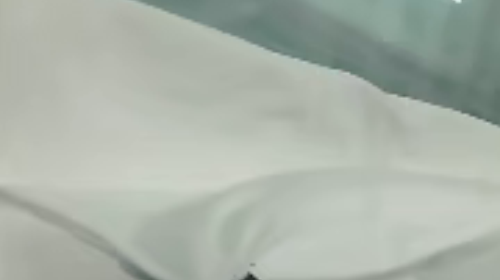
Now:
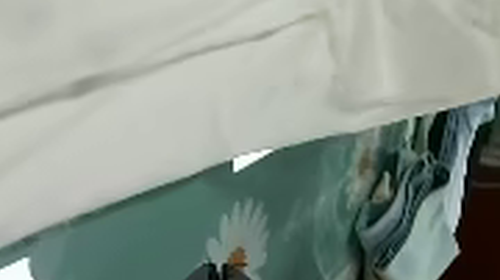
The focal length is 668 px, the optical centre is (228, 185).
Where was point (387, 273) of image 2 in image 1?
out of view
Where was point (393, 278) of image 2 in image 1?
out of view
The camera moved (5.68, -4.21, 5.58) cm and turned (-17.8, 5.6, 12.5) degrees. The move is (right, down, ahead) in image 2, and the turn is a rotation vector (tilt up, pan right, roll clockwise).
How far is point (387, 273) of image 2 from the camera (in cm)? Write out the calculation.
In image 1: out of view, so can't triangulate
Depth ≈ 81.0 cm
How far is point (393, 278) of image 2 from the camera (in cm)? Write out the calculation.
In image 1: out of view, so can't triangulate
Depth ≈ 83.2 cm
